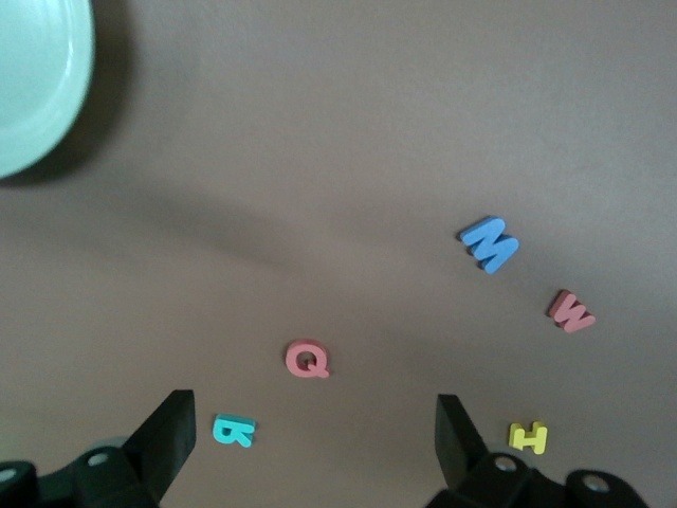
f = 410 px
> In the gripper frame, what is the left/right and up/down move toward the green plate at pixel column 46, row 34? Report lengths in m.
0.168 to the left, 0.189 up
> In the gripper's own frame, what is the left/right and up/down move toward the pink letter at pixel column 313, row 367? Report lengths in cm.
1.3 to the left, 4.1 down
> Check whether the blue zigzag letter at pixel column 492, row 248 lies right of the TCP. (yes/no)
yes
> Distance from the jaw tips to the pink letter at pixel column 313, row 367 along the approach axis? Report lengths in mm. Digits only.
166
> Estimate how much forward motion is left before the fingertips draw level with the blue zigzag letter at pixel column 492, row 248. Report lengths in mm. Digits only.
142
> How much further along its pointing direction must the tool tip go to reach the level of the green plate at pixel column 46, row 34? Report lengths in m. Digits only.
0.097
